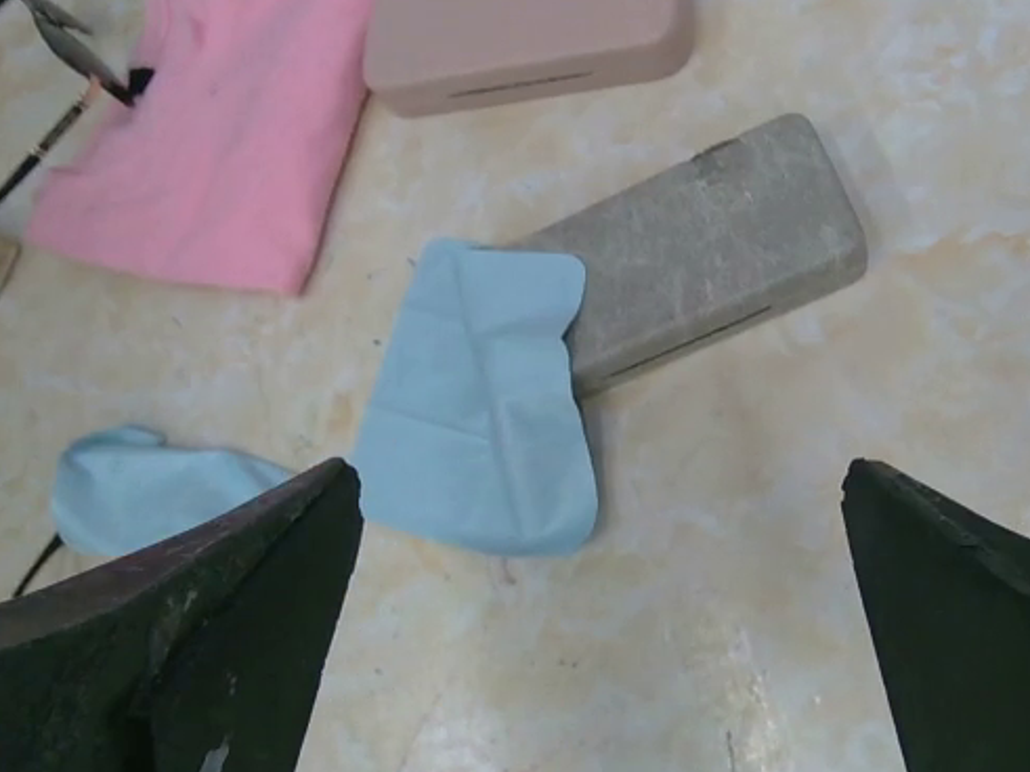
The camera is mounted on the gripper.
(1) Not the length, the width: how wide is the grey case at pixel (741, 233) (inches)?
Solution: 2.8 inches
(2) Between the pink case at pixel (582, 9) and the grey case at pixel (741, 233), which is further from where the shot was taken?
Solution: The pink case
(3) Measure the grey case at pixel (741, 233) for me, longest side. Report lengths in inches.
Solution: 4.3 inches
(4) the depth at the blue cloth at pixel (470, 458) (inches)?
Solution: 14.4 inches
